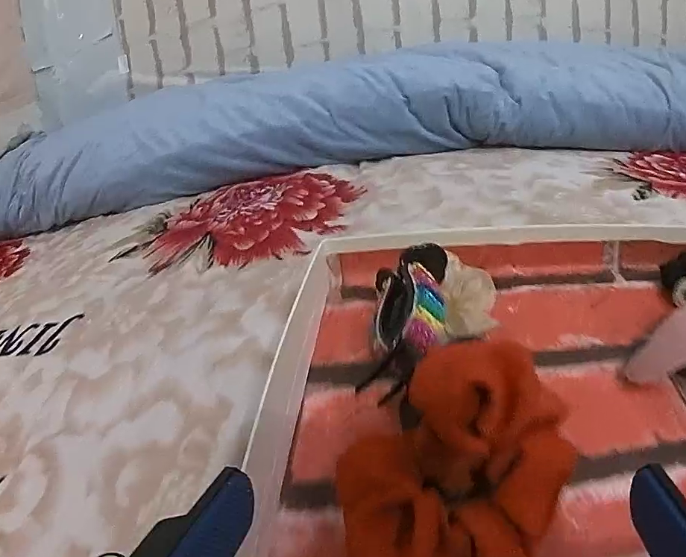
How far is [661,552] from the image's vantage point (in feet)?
0.23

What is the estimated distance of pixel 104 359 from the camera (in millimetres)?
306

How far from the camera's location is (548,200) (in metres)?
0.42

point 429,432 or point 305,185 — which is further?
point 305,185

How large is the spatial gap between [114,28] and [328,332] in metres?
1.08

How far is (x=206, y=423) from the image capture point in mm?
226

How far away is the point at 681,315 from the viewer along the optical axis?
191 millimetres

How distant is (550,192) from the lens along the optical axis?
435 millimetres

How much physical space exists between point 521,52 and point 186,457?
2.316 ft

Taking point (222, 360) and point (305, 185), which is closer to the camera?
point (222, 360)

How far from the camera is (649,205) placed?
14.96 inches

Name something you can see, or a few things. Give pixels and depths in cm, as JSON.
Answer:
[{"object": "white box", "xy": [283, 382], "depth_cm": 21.4}, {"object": "bed", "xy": [67, 390], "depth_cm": 28.2}, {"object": "orange scrunchie", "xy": [455, 464], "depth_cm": 13.9}]

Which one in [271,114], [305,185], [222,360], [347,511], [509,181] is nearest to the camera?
[347,511]

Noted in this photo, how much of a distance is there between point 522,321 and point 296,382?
13.5cm

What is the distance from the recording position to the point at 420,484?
0.457 feet

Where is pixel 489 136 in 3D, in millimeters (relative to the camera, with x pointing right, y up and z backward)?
(190, 197, -586)

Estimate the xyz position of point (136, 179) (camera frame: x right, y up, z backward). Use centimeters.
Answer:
(-31.3, 15.4, -63.4)

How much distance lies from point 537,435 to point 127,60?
119.1 centimetres
